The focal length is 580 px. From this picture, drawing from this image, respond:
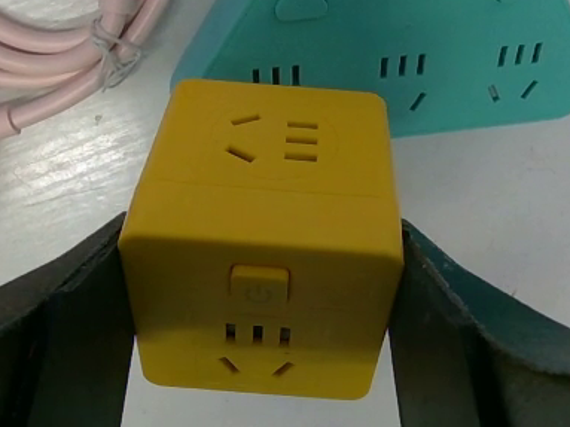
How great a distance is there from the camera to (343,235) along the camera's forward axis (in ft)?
0.391

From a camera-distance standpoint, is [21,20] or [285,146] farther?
[21,20]

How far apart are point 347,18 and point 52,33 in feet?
0.322

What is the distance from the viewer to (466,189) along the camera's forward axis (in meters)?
0.254

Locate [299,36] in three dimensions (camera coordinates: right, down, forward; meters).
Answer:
(0.005, -0.054, 0.173)

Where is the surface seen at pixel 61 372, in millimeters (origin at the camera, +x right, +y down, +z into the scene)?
(-35, 25, 94)

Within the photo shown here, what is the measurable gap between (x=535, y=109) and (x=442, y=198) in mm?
60

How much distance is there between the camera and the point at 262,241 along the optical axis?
0.117m

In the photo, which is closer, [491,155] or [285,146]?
[285,146]

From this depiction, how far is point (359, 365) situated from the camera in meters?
0.144

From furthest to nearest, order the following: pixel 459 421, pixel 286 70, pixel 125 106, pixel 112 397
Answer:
1. pixel 125 106
2. pixel 286 70
3. pixel 112 397
4. pixel 459 421

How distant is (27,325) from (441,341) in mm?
61

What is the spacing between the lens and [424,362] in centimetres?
10.6

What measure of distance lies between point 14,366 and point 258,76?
123mm

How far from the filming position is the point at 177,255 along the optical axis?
11.9 cm

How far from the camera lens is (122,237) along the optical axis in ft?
0.387

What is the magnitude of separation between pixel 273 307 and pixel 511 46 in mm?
124

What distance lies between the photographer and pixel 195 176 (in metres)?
0.128

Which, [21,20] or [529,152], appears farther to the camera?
[529,152]

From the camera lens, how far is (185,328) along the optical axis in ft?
0.443

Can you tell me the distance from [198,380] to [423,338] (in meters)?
0.066

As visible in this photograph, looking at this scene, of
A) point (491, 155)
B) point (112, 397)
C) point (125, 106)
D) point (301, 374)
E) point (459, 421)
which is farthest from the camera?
point (491, 155)

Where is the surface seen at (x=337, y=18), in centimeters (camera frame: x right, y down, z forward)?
(1.6, -5.9, 17.2)
